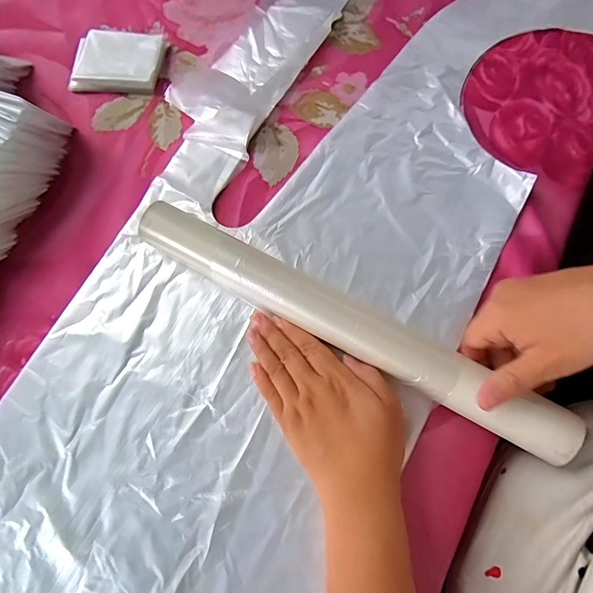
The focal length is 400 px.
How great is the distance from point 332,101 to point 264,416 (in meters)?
0.302

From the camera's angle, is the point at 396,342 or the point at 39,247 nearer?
the point at 396,342

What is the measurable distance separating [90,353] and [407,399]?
262 mm

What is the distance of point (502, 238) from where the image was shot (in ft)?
1.117

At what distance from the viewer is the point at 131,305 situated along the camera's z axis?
1.123ft

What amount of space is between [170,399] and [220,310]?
8.2cm

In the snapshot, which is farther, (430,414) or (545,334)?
(430,414)

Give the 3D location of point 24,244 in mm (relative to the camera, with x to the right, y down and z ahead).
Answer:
(-250, -48, 365)

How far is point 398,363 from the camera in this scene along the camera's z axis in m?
0.291

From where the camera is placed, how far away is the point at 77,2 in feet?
1.406

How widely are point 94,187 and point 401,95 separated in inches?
12.16

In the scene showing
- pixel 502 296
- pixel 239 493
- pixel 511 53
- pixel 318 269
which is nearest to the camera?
pixel 502 296

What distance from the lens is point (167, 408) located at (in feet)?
1.038

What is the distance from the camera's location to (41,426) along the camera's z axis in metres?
0.313

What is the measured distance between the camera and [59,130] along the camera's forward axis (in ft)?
1.238

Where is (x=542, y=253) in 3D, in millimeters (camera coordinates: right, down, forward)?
(208, -37, 336)

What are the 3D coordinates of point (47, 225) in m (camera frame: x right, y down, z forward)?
(-0.232, -0.067, 0.370)

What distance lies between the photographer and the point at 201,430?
0.312 metres

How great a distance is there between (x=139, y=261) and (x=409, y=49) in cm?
33.1

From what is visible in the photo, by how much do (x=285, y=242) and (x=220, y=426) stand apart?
163mm

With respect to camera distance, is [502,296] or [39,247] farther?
[39,247]

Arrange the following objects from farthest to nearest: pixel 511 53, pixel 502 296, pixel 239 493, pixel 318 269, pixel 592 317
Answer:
pixel 511 53 > pixel 318 269 > pixel 239 493 > pixel 502 296 > pixel 592 317

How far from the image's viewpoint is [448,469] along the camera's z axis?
0.303m
